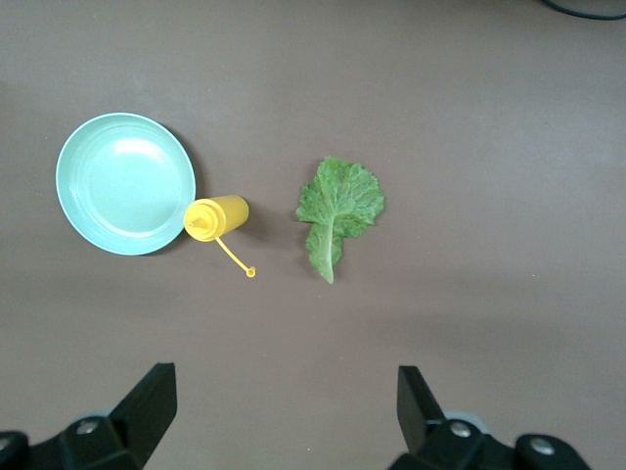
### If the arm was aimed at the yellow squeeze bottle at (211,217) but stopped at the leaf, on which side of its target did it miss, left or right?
right

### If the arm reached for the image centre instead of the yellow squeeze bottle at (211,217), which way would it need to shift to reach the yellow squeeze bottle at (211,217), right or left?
left

